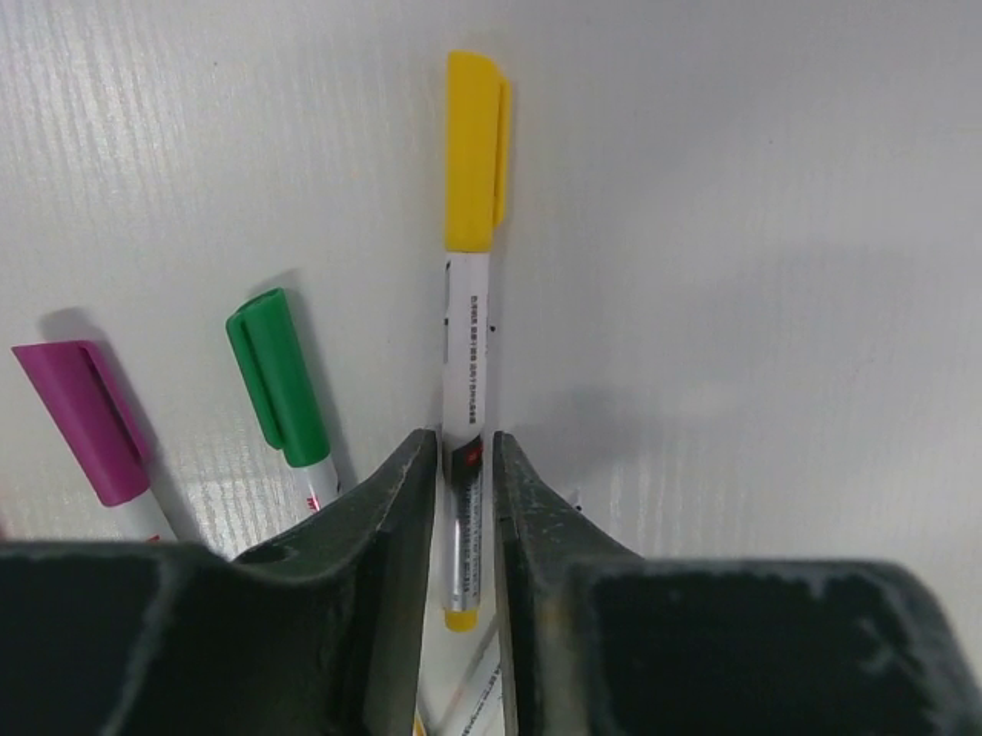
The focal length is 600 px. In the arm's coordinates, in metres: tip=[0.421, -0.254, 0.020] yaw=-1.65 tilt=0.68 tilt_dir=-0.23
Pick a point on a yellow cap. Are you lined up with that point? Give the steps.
Yellow cap: pixel (479, 92)
Spot straight below the gripper: (492, 440)
Error right in the picture ≈ -0.003 m
Error up in the picture ≈ 0.081 m
Picture right, in the arm's axes = (cos(yaw), sin(yaw)) = (cos(-1.65), sin(-1.65)) = (-0.079, -0.997)
Picture up, in the arm's axes = (-sin(yaw), cos(yaw)) = (0.997, -0.079)
Move = error right · picture right + error up · picture up = -0.003 · (-0.079, -0.997) + 0.081 · (0.997, -0.079) = (0.081, -0.003) m
Goal = tip + move = (0.421, -0.254) + (0.081, -0.003) = (0.502, -0.257) m
Distance to move = √(0.081² + (-0.003)²) = 0.081 m
Lined up (within 0.02 m)? 0.081 ≥ 0.02, so no
